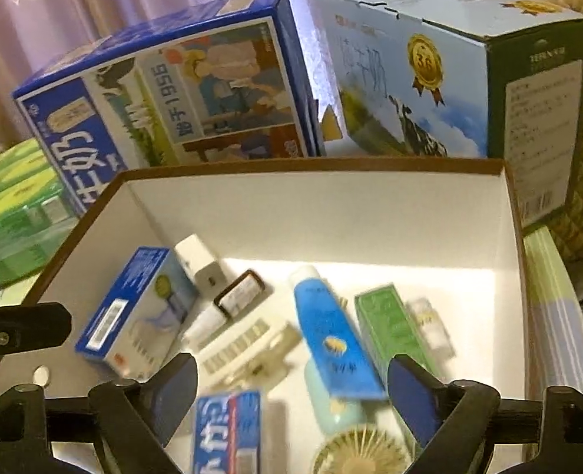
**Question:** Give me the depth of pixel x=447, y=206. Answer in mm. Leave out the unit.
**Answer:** 326

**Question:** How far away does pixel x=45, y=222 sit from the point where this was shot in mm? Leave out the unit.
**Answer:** 473

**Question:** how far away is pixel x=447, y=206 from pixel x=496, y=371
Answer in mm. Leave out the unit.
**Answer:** 130

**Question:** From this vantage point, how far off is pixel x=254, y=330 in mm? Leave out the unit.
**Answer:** 345

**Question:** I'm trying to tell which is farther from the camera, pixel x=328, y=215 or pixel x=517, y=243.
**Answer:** pixel x=328, y=215

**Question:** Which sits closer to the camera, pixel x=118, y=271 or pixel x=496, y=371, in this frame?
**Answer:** pixel x=496, y=371

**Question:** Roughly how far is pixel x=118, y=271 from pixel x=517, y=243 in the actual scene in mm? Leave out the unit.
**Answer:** 341

